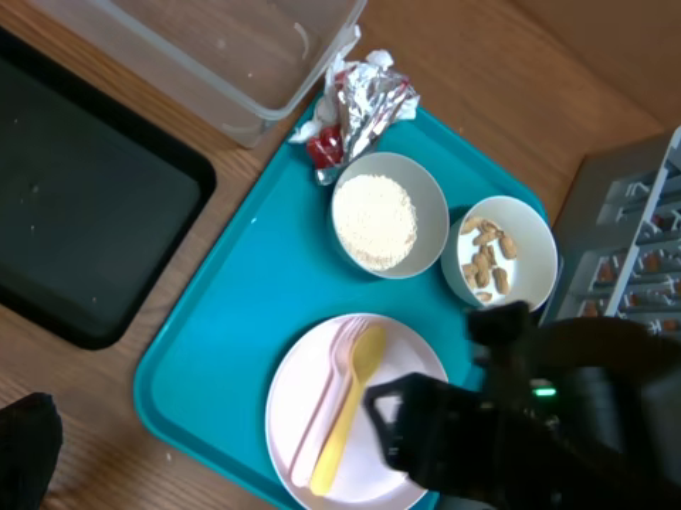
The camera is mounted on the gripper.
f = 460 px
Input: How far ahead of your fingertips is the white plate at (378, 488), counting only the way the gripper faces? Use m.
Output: Along the tool axis, the white plate at (378, 488) sits beyond the tool tip by 0.217 meters.
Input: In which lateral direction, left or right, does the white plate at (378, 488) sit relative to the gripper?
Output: To grasp the white plate at (378, 488), the jaws have to slide right.
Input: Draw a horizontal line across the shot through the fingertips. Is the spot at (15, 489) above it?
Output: No.
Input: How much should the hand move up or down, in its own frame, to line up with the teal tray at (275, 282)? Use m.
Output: The gripper's vertical error to the teal tray at (275, 282), expressed in its own frame, is 0.142 meters down.
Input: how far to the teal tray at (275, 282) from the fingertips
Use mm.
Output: From the end effector fingertips to the teal tray at (275, 282) it is 342 millimeters.
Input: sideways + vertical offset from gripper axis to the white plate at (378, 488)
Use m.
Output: The alignment correction needed for the white plate at (378, 488) in gripper coordinates is 0.092 meters right and 0.309 meters down.
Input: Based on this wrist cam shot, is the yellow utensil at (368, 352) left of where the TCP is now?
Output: no
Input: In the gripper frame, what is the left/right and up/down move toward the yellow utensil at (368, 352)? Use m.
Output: The in-plane displacement from the gripper axis to the yellow utensil at (368, 352) amounts to 0.084 meters right and 0.203 meters down.
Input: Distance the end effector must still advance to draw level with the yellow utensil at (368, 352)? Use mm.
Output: The gripper's remaining advance to be level with the yellow utensil at (368, 352) is 283 millimeters.
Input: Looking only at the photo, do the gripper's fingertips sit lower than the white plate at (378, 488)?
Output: No.
